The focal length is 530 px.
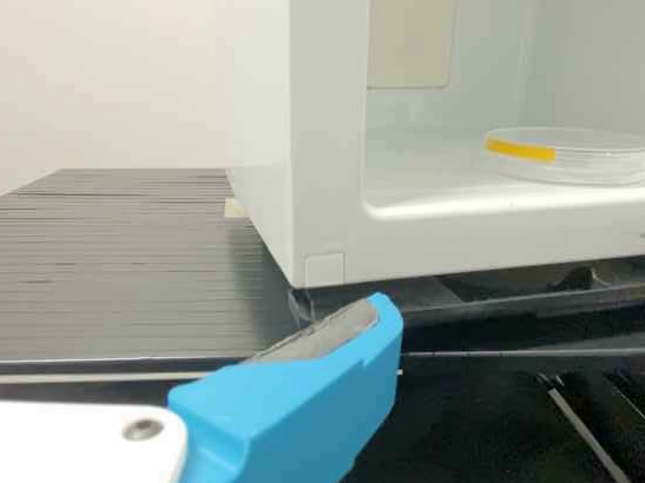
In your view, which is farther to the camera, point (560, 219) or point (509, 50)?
point (509, 50)

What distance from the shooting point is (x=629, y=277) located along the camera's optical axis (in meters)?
0.290

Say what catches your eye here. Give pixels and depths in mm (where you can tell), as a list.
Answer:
- yellow strip [521,151]: 291 mm
- clear petri dish [572,158]

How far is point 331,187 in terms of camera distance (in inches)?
8.92

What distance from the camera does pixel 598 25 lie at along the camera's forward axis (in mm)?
435

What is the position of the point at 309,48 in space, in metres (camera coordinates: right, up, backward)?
(-0.005, 0.075, -0.207)

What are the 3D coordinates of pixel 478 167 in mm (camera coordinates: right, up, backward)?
(95, 45, -328)

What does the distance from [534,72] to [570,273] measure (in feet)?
0.968

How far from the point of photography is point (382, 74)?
49.4 centimetres

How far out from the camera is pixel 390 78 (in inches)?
19.56

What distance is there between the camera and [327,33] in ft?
0.681

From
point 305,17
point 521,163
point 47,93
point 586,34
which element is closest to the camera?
point 305,17

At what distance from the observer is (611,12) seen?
16.63 inches

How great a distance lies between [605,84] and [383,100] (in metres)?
0.182

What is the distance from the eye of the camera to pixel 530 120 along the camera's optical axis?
0.521 metres

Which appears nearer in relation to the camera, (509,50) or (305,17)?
(305,17)

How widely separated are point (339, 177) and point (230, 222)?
10.53 inches

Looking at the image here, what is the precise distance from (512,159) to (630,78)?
0.187m
